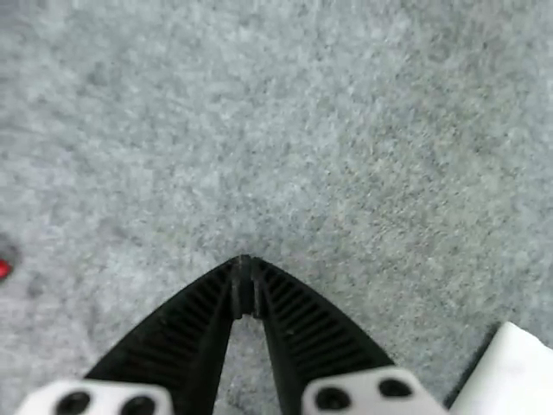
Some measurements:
The spot at pixel (171, 354) and the spot at pixel (156, 342): distance? (Unit: inches) Leave out the unit.
Answer: 0.2
How far off is the spot at pixel (116, 200) from whoever took this picture? (Unit: inches) Leave out the unit.
Answer: 4.3
Guess how far the spot at pixel (406, 104) is from the lens. (Unit: inches) Leave out the unit.
Answer: 4.6
Please determine how far apart the spot at pixel (499, 205) and the spot at pixel (116, 200) are. (Unit: inches) Leave out the unit.
Answer: 4.8
Estimate, in the real 3D scene, the distance from the spot at pixel (254, 150) to the spot at pixel (406, 104). (Unit: inches) Leave out the unit.
Answer: 1.9
Find the depth of the spot at pixel (171, 354). (Unit: inches) Leave out the unit.
Answer: 3.4
How much distance separates the camera from the spot at pixel (156, 342)? (Unit: inches) Leave out the unit.
Answer: 3.5
